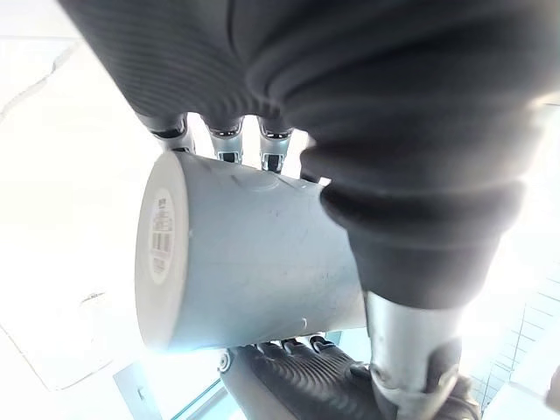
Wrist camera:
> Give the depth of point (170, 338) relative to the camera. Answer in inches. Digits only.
3.2
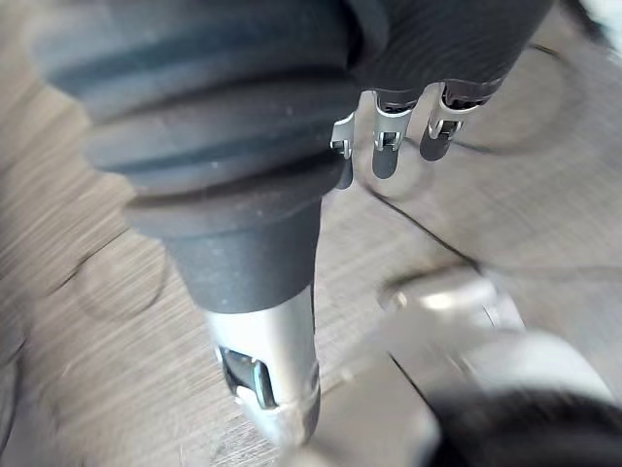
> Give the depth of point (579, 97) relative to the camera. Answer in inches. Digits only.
18.8
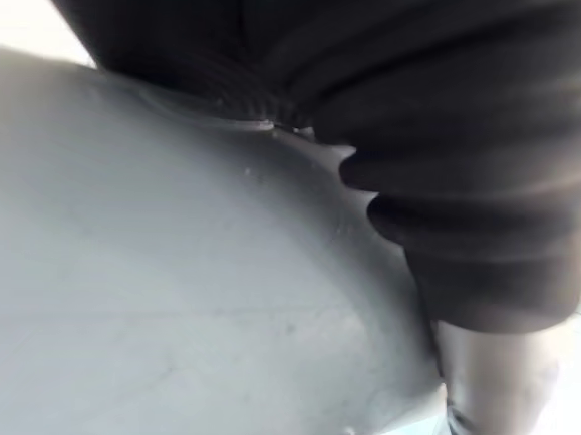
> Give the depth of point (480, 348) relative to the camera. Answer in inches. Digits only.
2.8
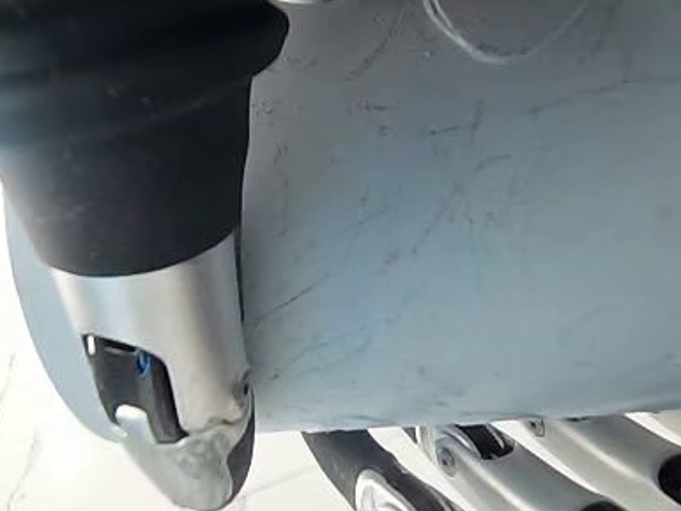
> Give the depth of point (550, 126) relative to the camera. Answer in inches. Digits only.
3.3
